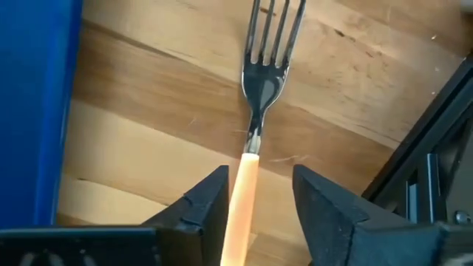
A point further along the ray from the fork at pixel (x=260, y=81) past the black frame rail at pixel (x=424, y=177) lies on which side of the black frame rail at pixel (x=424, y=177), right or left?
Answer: right
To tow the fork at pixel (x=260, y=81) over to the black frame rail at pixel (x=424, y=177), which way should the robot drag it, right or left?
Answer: right
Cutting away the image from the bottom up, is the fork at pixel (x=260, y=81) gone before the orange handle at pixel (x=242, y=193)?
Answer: no
